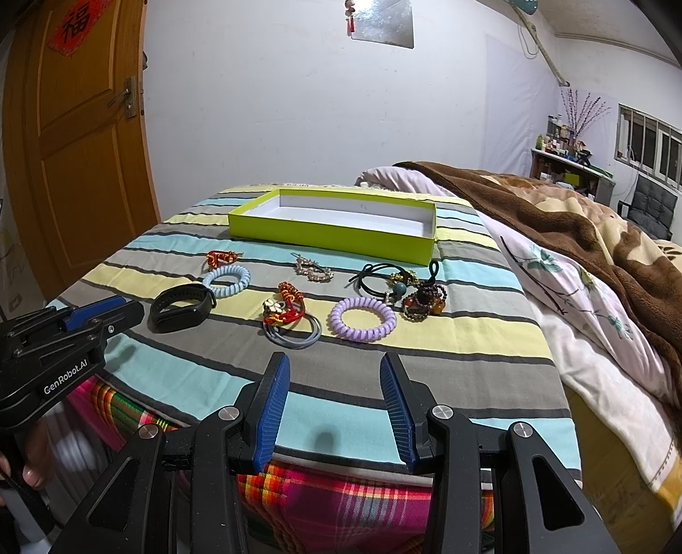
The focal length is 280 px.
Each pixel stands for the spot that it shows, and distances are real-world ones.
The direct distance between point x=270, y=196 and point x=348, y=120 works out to 1166 millimeters.
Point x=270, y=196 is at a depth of 464 millimeters.
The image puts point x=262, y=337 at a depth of 209 millimeters.
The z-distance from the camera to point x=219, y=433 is 64 millimeters.
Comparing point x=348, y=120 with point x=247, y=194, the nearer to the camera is point x=247, y=194.
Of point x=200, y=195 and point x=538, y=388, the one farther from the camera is point x=200, y=195.
